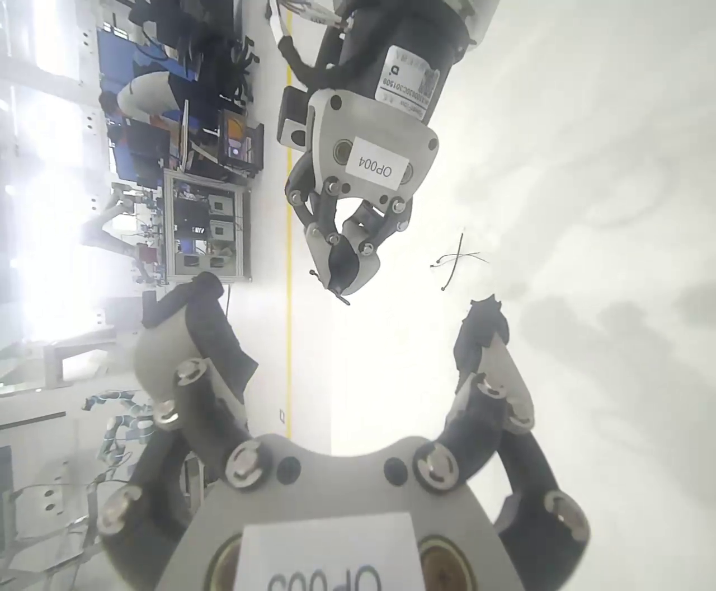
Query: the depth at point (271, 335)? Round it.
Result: Around 284 centimeters.
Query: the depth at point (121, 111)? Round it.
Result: Around 270 centimeters.
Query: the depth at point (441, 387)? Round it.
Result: Around 40 centimeters.
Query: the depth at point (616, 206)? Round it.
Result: Around 25 centimeters.
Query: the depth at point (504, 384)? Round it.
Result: Around 8 centimeters.
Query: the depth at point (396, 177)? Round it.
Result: Around 15 centimeters.
